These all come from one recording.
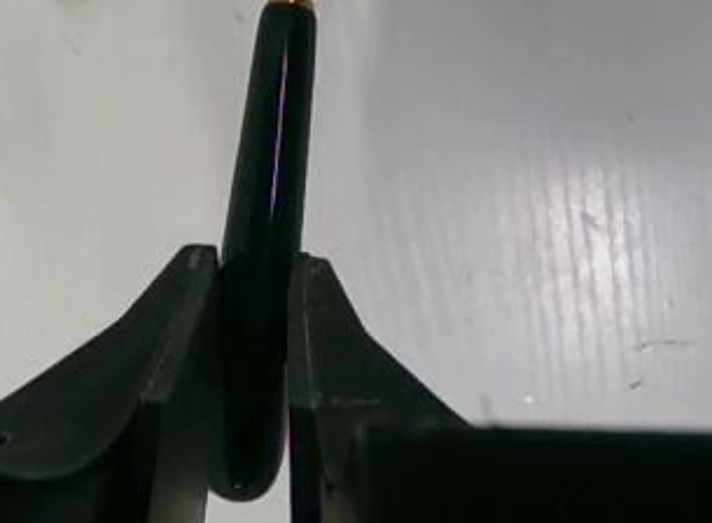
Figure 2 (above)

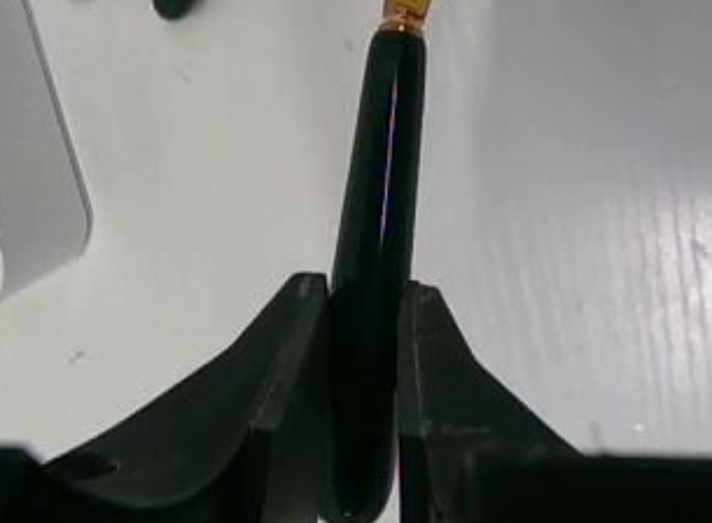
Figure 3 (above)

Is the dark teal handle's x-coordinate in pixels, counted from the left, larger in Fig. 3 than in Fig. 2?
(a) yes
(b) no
(a)
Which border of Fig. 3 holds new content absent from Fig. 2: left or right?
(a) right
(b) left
(b)
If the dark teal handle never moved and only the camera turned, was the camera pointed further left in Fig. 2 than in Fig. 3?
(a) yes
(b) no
(b)
